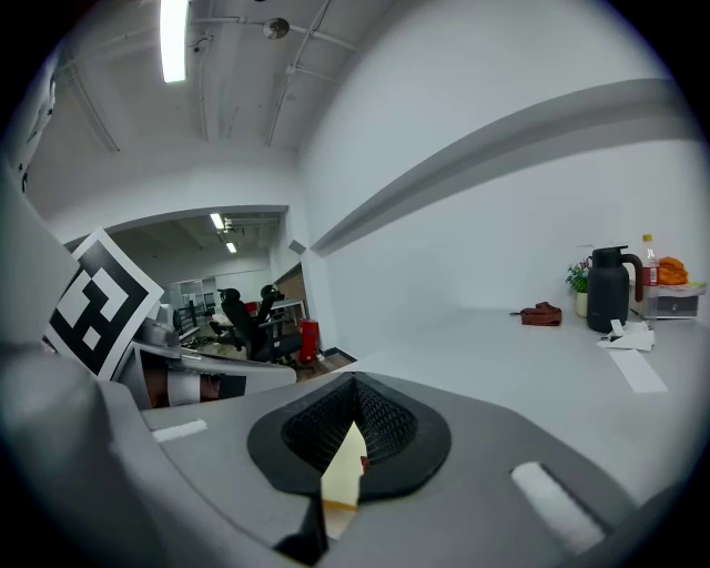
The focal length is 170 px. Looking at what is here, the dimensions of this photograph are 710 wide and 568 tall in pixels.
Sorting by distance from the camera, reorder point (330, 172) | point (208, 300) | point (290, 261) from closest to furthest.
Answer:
1. point (330, 172)
2. point (290, 261)
3. point (208, 300)

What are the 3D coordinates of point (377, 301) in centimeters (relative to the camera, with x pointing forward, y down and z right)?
(130.3, 12.5, 16.9)

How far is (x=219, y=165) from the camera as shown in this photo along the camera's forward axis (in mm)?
1471

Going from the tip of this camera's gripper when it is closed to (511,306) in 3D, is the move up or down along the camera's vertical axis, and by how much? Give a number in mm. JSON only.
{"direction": "down", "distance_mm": 37}

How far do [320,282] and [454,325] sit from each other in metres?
1.713

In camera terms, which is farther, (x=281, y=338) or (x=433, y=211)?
(x=281, y=338)

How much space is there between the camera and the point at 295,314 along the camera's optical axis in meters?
3.723

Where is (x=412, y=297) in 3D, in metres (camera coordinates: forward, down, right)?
(1.017, 0.079, 0.350)

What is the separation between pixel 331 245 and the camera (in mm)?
1822

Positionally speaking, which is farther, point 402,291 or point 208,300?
point 208,300

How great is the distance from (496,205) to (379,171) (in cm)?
63.8

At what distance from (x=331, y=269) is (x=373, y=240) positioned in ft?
2.688

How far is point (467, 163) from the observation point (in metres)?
0.587

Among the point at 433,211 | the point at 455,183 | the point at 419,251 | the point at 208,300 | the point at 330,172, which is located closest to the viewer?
the point at 455,183

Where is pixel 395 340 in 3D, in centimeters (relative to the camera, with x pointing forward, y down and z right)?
(119.8, 40.8, 29.2)

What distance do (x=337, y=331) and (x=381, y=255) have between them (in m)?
1.224

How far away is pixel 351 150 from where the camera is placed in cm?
103.0

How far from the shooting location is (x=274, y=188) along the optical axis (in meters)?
1.844

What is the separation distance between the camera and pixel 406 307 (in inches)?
41.97

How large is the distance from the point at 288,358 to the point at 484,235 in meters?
2.033

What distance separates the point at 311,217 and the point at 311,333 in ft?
4.497

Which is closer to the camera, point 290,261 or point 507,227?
point 507,227

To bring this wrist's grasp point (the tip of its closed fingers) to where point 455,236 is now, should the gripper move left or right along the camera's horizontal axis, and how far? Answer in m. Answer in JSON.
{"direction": "right", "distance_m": 0.485}

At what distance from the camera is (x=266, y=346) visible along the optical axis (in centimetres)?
148.1

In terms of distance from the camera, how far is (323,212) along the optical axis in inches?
60.09

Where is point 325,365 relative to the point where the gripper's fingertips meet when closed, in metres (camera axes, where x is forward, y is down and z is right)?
(1.709, 0.875, -0.346)

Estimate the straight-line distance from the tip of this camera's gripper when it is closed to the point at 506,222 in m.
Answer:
0.804
